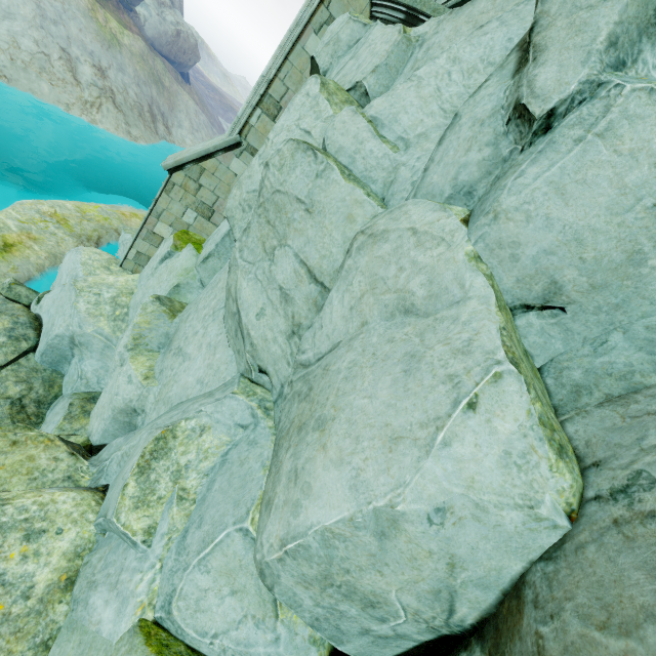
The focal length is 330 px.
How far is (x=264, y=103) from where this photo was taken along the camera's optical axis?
8.09 m

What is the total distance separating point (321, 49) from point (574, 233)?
21.7ft

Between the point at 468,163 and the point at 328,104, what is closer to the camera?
the point at 468,163

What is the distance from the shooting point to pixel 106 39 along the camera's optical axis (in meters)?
27.8

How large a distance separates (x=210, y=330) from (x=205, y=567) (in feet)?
10.2

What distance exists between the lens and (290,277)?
11.4 feet

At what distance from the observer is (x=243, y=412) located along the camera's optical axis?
357 cm

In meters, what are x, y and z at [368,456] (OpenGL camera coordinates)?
(0.18, -0.58, -1.48)

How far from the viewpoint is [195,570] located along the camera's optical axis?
8.61 ft

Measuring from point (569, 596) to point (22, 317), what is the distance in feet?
34.9

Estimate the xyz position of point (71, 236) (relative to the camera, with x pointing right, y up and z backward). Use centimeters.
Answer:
(-1295, 463, -1655)

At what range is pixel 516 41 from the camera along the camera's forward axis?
2754 mm

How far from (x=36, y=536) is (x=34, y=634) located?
30.3 inches

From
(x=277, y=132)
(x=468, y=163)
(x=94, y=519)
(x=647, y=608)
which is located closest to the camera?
(x=647, y=608)

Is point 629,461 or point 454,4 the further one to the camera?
point 454,4

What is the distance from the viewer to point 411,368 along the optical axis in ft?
5.40

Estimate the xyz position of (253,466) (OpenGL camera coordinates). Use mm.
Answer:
(-689, -1287, -3039)

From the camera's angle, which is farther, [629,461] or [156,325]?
[156,325]

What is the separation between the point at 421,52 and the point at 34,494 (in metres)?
6.83

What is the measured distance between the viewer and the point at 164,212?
30.7 ft

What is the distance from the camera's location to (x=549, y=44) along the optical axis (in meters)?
1.67

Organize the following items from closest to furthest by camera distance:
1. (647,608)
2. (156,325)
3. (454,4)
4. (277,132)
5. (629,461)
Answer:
(647,608)
(629,461)
(277,132)
(156,325)
(454,4)

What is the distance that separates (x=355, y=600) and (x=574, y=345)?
1.76m
